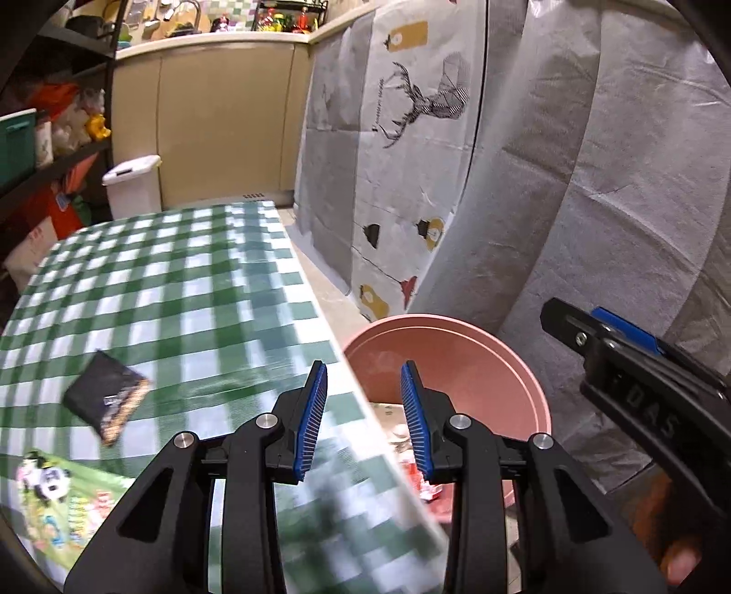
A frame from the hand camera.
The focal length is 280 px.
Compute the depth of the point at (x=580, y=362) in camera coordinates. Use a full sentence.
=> Seen from the camera, the point at (x=580, y=362) lies at a depth of 25.5cm.
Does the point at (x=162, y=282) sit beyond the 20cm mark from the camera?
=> Yes.
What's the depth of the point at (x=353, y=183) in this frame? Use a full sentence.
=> Relative to the camera, the point at (x=353, y=183) sits at a depth of 65.5cm.
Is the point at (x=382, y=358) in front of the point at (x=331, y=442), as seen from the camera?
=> No.
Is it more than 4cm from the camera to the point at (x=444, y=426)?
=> Yes.
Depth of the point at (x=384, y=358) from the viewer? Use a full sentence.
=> The point at (x=384, y=358) sits 36.3cm from the camera.
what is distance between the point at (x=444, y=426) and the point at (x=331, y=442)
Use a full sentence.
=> The real-world distance between the point at (x=444, y=426) and the point at (x=331, y=442) is approximately 12.5cm.
